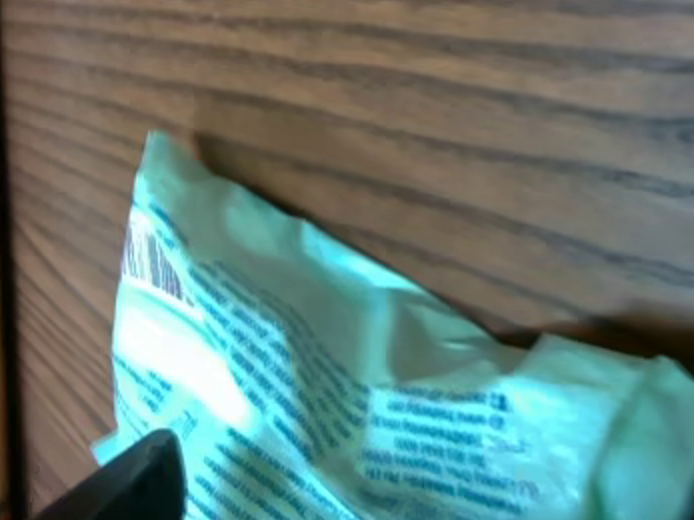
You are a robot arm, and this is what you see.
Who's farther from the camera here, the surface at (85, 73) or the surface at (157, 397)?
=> surface at (85, 73)
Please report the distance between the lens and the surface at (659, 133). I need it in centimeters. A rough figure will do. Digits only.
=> 9
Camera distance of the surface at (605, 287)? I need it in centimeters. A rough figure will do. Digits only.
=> 9
